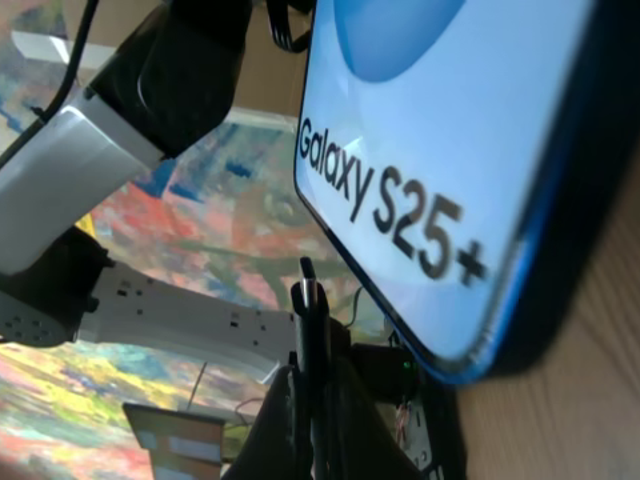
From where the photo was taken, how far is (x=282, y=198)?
3.437 ft

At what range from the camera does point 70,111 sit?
9.16 inches

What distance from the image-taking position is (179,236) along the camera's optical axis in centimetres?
114.9

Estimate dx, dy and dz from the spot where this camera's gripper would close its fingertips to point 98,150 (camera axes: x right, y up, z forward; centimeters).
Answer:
(-12.2, 8.5, 14.4)

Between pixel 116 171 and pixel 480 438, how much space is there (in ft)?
1.181

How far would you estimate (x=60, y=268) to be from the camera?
355 millimetres

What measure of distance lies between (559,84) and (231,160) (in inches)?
38.58

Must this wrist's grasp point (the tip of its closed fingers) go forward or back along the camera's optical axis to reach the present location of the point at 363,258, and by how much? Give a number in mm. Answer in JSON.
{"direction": "back", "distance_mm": 31}

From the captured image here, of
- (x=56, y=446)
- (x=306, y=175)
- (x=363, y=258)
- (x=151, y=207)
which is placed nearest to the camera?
(x=363, y=258)

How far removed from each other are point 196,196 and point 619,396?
945mm

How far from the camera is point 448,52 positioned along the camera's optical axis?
4.6cm

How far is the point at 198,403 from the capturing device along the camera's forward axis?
5.963ft

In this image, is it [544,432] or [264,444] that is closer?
[264,444]

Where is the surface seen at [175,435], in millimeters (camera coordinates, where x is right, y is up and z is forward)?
(-542, -731, 1592)

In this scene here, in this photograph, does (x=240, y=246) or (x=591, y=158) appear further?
(x=240, y=246)

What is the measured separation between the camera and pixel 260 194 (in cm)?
103.8

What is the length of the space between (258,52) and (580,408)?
2.430 feet

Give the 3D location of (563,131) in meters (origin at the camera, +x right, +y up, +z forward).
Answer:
(0.018, 0.008, 0.032)

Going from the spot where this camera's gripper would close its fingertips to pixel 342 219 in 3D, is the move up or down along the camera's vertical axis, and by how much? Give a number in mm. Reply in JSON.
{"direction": "up", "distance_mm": 38}

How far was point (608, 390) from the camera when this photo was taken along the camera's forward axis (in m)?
0.263

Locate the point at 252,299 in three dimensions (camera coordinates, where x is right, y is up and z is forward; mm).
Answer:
(-207, -182, 1319)

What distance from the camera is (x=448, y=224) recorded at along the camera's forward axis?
4.4 centimetres

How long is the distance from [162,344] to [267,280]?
2.850ft

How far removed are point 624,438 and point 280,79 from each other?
75.6cm

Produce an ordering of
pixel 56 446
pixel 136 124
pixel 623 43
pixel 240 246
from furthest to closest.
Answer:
1. pixel 56 446
2. pixel 240 246
3. pixel 136 124
4. pixel 623 43

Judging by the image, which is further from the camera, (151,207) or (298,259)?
(298,259)

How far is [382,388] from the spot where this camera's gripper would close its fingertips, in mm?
398
